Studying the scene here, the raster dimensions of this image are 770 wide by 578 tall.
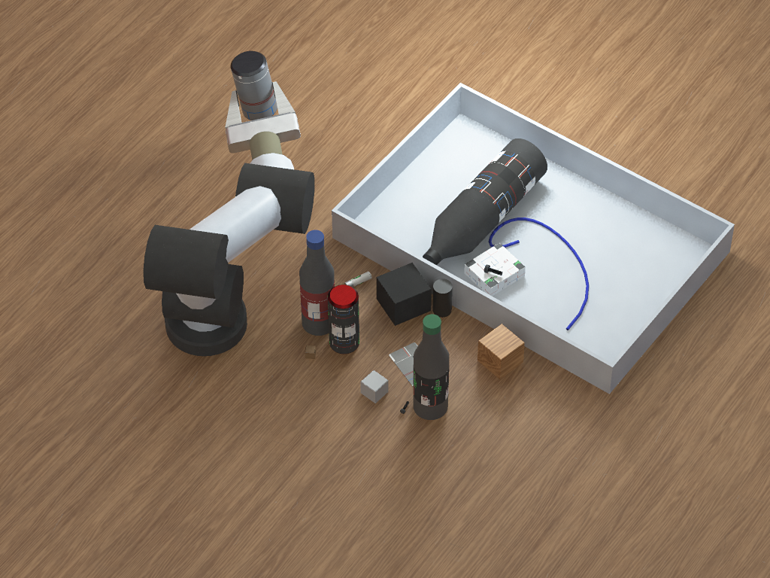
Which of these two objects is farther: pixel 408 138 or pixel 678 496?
pixel 408 138

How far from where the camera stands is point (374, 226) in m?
4.157

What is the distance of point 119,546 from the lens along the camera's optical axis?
3.720 meters

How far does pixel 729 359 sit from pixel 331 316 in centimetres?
69.7

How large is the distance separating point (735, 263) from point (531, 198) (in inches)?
15.53

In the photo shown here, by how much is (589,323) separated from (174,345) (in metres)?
0.729

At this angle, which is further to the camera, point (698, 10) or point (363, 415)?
point (698, 10)

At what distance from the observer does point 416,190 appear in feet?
13.824

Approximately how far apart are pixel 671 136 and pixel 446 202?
1.512 ft

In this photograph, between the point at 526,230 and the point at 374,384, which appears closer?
the point at 374,384

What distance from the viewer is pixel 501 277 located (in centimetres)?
404.3

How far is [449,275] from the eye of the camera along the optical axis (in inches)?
156.95

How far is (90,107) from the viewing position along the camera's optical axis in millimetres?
4358

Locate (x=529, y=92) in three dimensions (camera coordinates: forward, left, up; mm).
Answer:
(4378, -279, 379)

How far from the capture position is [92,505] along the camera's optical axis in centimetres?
377.1

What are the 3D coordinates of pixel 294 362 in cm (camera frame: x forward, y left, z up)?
(396.1, 15.8, -12.8)

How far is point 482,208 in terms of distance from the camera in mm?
4075
